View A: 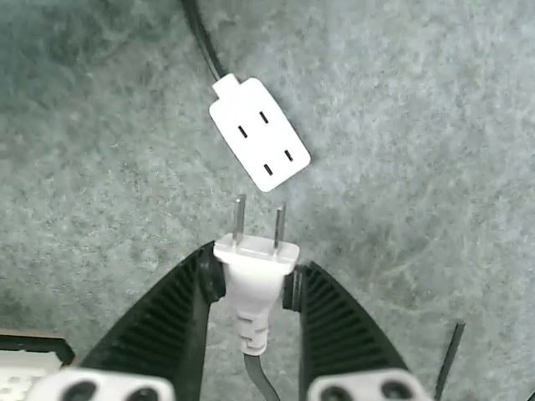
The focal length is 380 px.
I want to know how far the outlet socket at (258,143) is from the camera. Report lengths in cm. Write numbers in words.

eighteen centimetres

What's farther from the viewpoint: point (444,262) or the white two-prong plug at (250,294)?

point (444,262)

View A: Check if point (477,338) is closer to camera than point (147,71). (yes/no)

no

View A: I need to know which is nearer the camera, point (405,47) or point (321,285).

point (321,285)

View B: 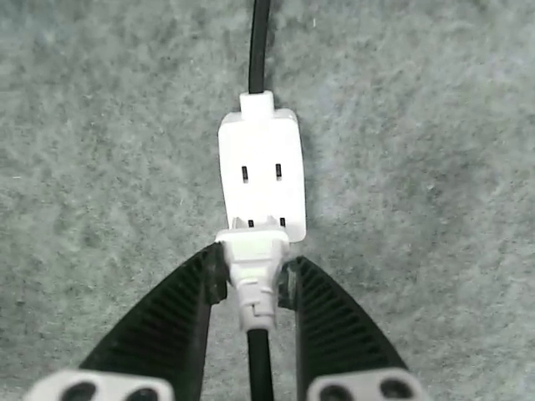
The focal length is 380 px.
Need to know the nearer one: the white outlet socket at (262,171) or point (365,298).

the white outlet socket at (262,171)

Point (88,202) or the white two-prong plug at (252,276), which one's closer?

the white two-prong plug at (252,276)

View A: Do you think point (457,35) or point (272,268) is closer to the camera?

point (272,268)

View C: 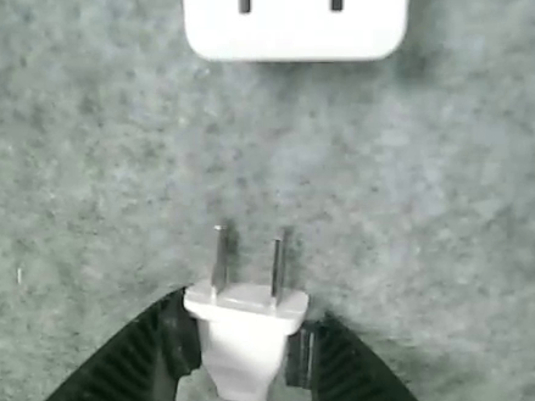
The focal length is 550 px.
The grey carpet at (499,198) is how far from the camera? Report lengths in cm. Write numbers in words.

ten centimetres

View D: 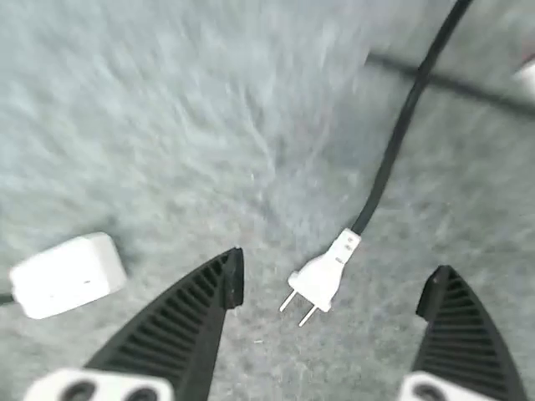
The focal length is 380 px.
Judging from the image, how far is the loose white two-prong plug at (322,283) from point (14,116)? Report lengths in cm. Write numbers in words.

eighteen centimetres

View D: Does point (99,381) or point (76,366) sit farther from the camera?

point (76,366)

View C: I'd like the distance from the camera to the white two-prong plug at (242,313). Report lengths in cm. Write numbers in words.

eleven centimetres

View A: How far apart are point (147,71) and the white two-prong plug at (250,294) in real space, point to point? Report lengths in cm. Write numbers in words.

twelve centimetres

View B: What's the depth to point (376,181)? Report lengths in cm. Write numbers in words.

sixteen centimetres

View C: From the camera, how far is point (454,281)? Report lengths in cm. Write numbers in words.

ten centimetres

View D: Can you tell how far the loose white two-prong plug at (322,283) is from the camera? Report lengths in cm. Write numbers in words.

eighteen centimetres

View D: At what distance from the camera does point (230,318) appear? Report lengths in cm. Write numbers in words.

twenty centimetres

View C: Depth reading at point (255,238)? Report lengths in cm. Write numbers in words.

eleven centimetres

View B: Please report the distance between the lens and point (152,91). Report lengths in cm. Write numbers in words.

fourteen centimetres

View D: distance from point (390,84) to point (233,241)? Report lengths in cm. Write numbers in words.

eleven centimetres

